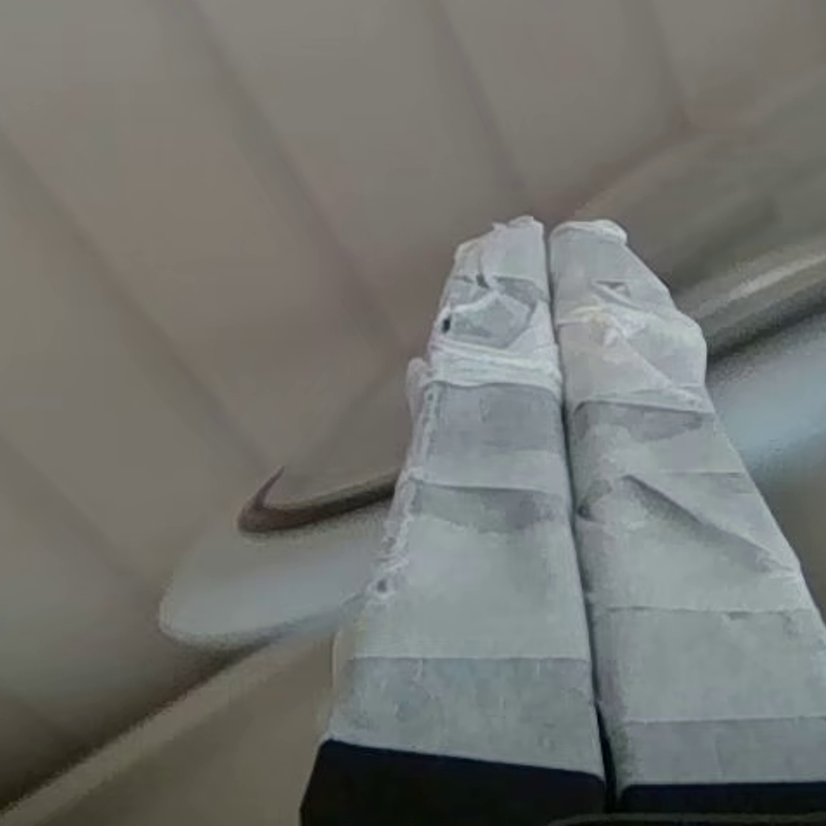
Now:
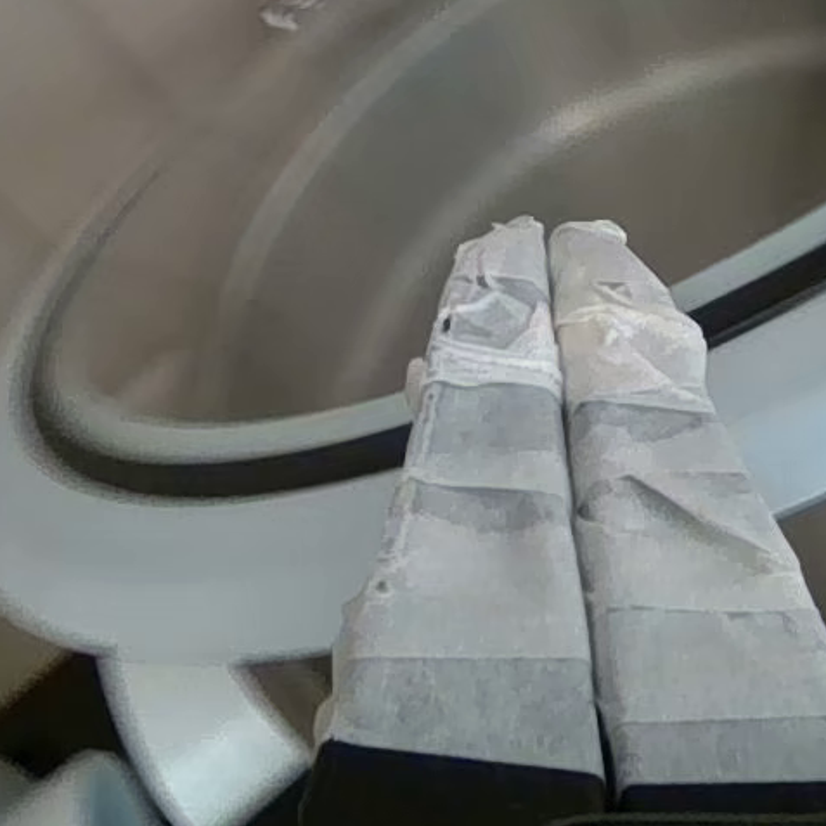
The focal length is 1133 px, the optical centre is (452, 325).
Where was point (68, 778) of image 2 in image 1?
out of view
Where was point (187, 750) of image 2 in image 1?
out of view
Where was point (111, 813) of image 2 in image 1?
out of view
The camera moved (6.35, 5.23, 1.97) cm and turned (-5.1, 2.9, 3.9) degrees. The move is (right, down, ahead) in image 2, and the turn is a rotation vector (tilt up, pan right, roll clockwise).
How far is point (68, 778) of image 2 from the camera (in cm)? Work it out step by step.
Same point in image 1: out of view, so can't triangulate
Depth by eye ≈ 30.7 cm
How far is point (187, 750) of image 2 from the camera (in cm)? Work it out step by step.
Same point in image 1: out of view, so can't triangulate
Depth by eye ≈ 29.8 cm
